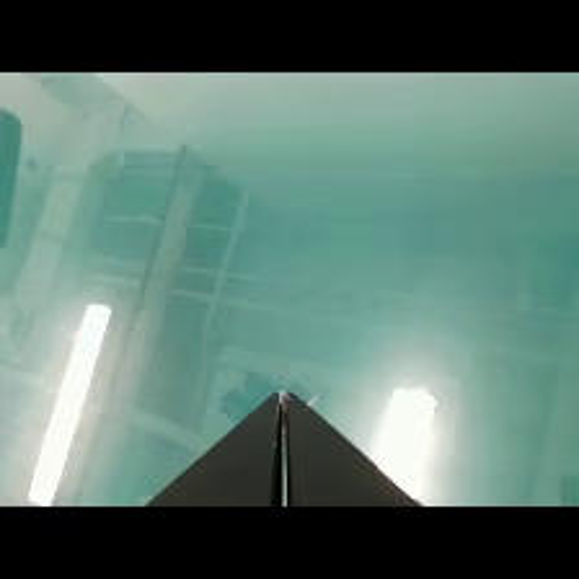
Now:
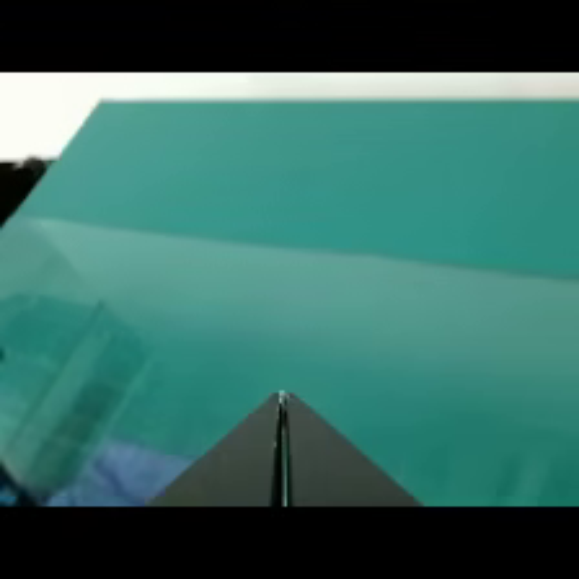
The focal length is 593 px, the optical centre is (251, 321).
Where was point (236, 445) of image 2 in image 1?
on the gripper
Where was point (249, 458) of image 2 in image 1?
on the gripper
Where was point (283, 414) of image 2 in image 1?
on the gripper
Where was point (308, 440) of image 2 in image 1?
on the gripper
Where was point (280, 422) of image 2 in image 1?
on the gripper
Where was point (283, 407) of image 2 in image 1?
on the gripper
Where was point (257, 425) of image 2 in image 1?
on the gripper
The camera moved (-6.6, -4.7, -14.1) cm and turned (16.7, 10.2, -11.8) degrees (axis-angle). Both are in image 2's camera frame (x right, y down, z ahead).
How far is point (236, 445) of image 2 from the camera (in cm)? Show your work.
In image 1: it moves with the camera, so can't triangulate
Estimated depth ≈ 13.0 cm
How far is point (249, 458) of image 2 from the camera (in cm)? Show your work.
In image 1: it moves with the camera, so can't triangulate
Estimated depth ≈ 12.4 cm
